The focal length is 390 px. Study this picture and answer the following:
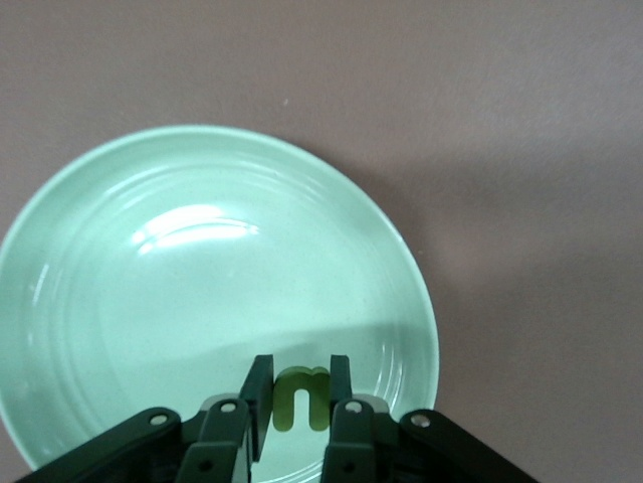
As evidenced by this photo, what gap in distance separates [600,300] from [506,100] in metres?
0.104

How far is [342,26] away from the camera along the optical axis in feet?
0.559

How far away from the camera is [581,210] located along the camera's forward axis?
177mm

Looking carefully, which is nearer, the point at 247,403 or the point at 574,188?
the point at 247,403

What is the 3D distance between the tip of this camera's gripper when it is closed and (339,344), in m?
0.031

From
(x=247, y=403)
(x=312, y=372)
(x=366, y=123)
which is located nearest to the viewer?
(x=247, y=403)

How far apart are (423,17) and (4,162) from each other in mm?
207

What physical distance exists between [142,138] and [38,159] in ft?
0.237

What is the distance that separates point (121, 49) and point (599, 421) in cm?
28.9

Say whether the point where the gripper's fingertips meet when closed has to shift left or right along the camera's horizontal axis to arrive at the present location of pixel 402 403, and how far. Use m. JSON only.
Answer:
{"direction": "right", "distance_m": 0.046}

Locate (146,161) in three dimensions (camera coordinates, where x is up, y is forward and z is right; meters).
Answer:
(0.036, 0.167, -0.077)

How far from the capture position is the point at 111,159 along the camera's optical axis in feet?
0.526

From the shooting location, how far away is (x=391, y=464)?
10.7 centimetres

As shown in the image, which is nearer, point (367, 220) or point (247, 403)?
point (247, 403)

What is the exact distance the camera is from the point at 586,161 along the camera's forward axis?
6.85 inches

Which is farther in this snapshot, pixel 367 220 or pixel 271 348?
pixel 271 348

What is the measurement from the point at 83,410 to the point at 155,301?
0.226 ft

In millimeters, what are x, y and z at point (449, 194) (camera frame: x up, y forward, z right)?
(23, 178, 57)

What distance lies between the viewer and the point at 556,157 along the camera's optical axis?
174 millimetres

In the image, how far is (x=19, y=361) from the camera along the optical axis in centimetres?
18.1

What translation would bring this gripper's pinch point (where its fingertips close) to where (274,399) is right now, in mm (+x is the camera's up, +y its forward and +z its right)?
(3, -14, -9)

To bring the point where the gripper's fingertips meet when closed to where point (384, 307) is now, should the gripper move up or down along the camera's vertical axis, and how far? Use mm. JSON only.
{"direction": "up", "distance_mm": 34}

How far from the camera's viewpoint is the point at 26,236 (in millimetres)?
167

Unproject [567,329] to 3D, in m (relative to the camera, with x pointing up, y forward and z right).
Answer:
(-0.040, 0.185, 0.116)

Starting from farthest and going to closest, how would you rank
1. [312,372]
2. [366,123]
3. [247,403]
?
1. [366,123]
2. [312,372]
3. [247,403]

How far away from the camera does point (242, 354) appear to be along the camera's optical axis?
0.189 meters

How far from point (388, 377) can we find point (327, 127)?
0.119 metres
